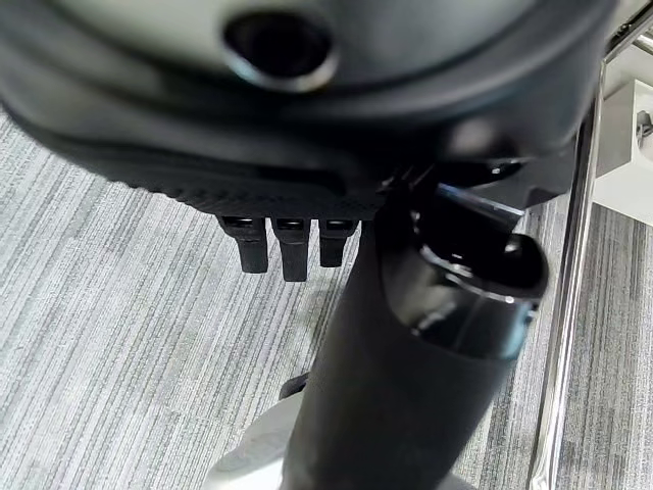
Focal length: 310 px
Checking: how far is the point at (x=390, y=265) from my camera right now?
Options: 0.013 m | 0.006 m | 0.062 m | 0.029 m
0.062 m
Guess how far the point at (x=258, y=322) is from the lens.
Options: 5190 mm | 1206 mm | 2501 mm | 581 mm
581 mm
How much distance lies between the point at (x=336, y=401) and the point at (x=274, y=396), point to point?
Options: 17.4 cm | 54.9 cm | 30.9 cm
54.9 cm
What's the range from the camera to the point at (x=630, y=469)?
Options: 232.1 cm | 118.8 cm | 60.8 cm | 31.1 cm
60.8 cm
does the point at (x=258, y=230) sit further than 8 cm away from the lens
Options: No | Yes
Yes
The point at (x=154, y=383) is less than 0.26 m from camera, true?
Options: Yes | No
No
